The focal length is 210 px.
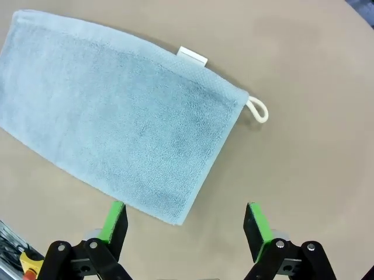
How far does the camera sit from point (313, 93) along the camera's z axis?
0.672 ft

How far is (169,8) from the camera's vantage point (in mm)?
194

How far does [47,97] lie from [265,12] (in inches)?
10.91

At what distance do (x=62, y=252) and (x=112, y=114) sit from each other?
0.553 ft

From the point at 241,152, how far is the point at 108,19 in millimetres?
213

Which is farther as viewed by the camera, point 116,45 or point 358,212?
point 358,212

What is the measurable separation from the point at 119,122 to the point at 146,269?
0.213 m

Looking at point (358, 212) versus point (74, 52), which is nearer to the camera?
point (74, 52)

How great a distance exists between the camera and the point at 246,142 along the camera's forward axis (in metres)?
0.221

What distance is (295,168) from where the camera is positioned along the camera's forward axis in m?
0.224

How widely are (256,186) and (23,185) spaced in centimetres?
33.4

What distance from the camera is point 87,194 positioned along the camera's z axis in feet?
0.804

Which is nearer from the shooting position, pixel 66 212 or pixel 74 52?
pixel 74 52

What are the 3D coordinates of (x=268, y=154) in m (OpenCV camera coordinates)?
(0.088, 0.010, 0.222)

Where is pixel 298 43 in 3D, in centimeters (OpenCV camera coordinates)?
(12.3, -11.2, 19.4)

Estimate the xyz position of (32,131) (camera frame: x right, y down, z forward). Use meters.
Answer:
(-0.210, -0.019, 0.231)

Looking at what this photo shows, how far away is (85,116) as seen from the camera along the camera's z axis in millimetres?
223

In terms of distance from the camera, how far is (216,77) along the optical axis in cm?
20.4

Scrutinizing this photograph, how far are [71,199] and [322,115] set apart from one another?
335 mm

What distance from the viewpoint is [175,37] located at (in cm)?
20.2

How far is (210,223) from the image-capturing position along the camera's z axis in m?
0.244
